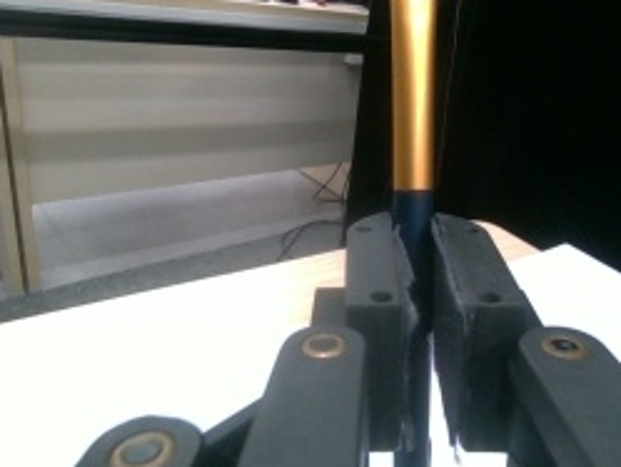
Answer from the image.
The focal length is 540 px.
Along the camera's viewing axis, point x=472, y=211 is 1414 millimetres out.
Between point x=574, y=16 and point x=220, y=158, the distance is 987 millimetres.
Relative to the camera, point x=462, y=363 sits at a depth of 77 millimetres.
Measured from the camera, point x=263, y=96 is 1569 millimetres away.
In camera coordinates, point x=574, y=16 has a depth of 1077 millimetres.
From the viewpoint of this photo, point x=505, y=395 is 78 millimetres away.
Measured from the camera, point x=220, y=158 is 1591 millimetres away.
